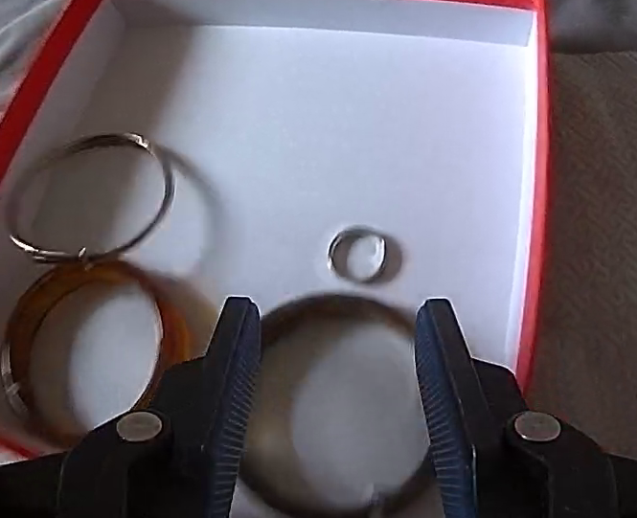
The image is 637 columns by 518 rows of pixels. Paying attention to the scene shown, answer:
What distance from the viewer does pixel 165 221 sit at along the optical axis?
0.220 meters

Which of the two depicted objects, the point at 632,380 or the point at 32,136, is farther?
the point at 32,136

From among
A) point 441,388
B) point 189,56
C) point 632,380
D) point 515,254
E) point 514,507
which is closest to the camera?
point 514,507

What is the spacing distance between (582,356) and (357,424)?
0.244 ft

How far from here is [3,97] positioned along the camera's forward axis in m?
0.260

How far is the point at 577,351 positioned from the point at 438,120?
101 mm

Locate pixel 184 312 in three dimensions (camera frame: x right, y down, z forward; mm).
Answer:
(-47, 20, 205)

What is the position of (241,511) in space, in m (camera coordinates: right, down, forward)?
(-0.024, 0.080, 0.172)

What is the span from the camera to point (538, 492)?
74 mm

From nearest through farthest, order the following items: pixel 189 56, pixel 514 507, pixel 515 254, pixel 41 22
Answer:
pixel 514 507 → pixel 515 254 → pixel 189 56 → pixel 41 22

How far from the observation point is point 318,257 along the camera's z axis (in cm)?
20.6

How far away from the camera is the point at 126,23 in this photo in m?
0.262

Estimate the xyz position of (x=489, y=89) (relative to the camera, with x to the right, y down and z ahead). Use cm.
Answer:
(6.8, -6.5, 21.8)

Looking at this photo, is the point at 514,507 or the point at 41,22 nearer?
the point at 514,507

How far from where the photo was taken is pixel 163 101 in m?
0.243

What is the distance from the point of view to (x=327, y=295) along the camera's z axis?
0.639 ft

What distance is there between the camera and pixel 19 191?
0.224 m

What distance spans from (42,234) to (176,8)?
119 mm

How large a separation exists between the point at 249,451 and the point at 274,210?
8.7 cm

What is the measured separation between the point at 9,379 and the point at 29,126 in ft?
0.343

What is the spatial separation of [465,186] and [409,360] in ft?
0.217

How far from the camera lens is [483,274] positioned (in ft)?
0.635

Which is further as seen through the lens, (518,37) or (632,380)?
(518,37)
